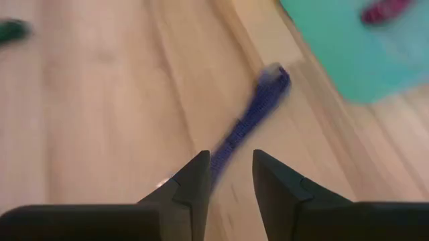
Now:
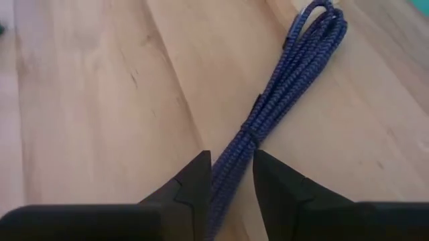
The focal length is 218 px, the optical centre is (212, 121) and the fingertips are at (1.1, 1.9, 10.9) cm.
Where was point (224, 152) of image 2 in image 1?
[212, 157]
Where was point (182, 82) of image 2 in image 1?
[182, 101]
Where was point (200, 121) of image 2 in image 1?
[194, 132]
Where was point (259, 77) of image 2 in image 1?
[235, 105]
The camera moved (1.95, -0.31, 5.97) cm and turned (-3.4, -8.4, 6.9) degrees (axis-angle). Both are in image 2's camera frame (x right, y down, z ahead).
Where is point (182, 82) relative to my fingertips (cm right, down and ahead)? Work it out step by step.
Same point in image 1: (182, 101)
Lens distortion: small
Corrected for the turn = (182, 101) rotated by (3.4, 8.4, -6.9) degrees = (211, 90)
Disparity in x = 211 - 182 = 29 px
Pixels from centre = 211 - 212 = -1 px
Depth = (focal length * move right - pixels from centre * move ahead) / disparity = (218 * 1.95 - (-1) * 5.97) / 29 = (425.1 - (-5.97)) / 29 = 431.07 / 29 = 14.9 cm
Right of the camera = (x - centre x) * depth / focal length = (182 - 212) * 14.9 / 218 = -2.1 cm
Down from the camera = (y - centre y) * depth / focal length = (82 - 121) * 14.9 / 218 = -2.7 cm
Offset = (right, down, depth) - fingertips = (-2.1, -2.7, 14.9) - (1.1, 1.9, 10.9) = (-3.2, -4.6, 4.0) cm
If I closed now, would that point be between the fingertips? no
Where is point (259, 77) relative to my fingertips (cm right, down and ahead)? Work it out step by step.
Same point in image 1: (235, 105)
Lens distortion: small, but the parallax is too slight for a reliable depth
Estimated depth ~ 13.6 cm
Right of the camera = (x - centre x) * depth / focal length = (259 - 212) * 13.6 / 218 = 2.9 cm
Down from the camera = (y - centre y) * depth / focal length = (77 - 121) * 13.6 / 218 = -2.7 cm
Offset = (right, down, depth) - fingertips = (2.9, -2.7, 13.6) - (1.1, 1.9, 10.9) = (1.8, -4.6, 2.7) cm
If I closed now, would that point be between the fingertips? no
